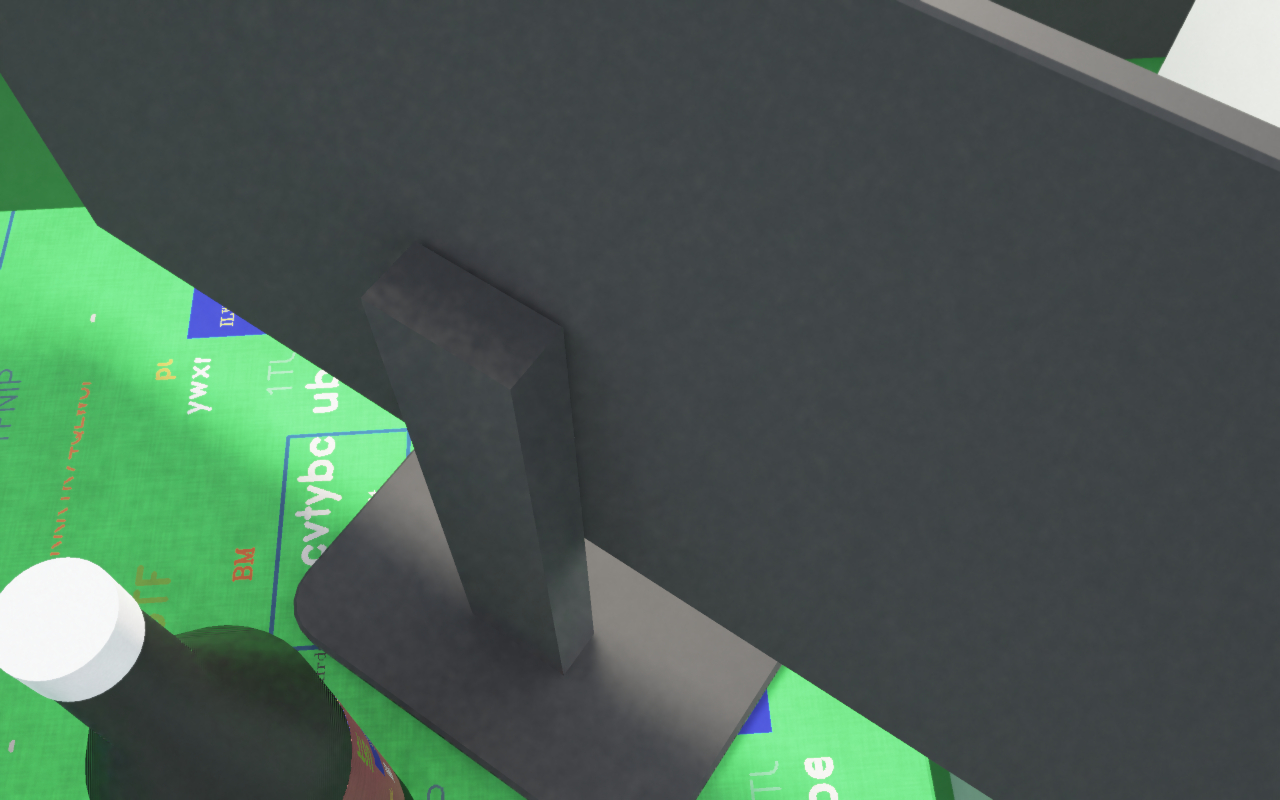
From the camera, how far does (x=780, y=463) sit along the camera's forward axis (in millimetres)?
331

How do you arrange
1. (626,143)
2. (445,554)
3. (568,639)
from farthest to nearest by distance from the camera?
(445,554) > (568,639) > (626,143)

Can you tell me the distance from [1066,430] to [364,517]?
43.3 cm

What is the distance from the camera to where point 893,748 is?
56.1 centimetres

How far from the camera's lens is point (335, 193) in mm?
371

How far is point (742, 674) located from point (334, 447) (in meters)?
0.247

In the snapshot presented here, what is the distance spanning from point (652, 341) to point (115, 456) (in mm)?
426

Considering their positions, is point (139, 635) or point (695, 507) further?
point (695, 507)

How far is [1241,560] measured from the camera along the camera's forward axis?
0.243 m

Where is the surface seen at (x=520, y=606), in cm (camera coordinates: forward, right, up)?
(51.6, -5.2, -8.9)

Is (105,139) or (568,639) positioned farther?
(568,639)

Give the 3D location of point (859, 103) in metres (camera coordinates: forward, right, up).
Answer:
(0.210, 0.038, 0.052)

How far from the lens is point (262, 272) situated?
46.9 centimetres

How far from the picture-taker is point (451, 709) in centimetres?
56.0

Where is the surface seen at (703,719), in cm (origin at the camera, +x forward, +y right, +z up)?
(55.8, 3.0, -14.9)

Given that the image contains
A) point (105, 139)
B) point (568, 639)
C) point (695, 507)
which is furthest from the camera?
point (568, 639)

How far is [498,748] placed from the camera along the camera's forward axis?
0.551m

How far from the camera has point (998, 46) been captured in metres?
0.183

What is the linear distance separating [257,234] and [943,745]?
1.011 ft

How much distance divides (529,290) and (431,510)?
29.2 cm

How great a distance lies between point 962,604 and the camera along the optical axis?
1.083 ft

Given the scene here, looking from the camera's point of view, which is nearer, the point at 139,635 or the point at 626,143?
the point at 626,143

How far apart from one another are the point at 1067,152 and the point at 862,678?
0.868ft
